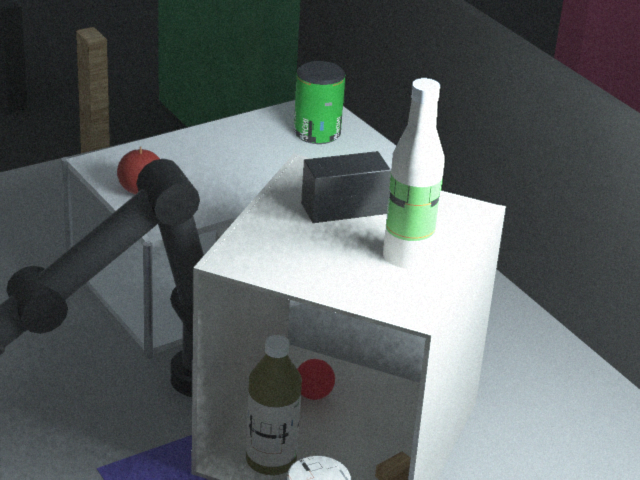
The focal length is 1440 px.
The camera sees the bottle located at [415, 183] at a depth of 1.66 m.
The camera sees the can located at [319, 102] at a depth of 2.19 m.
The camera sees the ball located at [316, 379] at a depth of 1.97 m.
The camera sees the point at [493, 164] at a depth of 2.26 m.
The camera sees the point at [242, 460] at a depth of 1.90 m.
The camera sees the point at [622, 293] at a depth of 2.06 m.
The range from the camera to the point at [367, 291] is 1.68 m.
